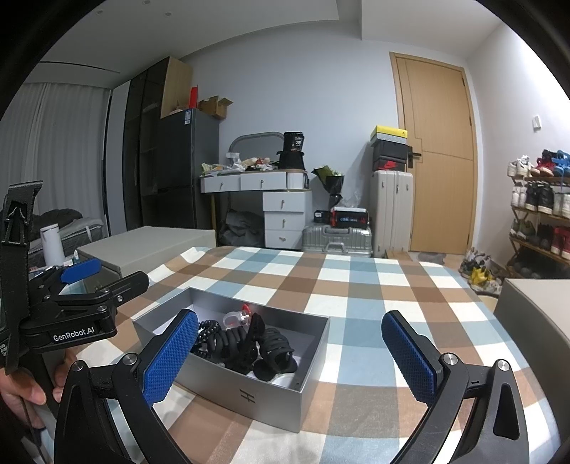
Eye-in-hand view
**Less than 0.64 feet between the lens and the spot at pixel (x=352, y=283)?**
No

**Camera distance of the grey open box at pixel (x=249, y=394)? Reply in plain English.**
0.4 feet.

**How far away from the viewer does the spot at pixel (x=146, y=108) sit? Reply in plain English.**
It's roughly 5.8 feet from the lens.

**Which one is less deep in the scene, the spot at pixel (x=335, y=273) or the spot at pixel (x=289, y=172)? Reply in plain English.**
I'd say the spot at pixel (x=335, y=273).

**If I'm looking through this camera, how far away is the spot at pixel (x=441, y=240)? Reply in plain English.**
6.1 feet from the camera.

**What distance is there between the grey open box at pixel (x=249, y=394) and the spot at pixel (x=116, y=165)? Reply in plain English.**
Straight line: 10.5 feet.

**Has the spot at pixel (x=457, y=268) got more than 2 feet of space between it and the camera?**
Yes

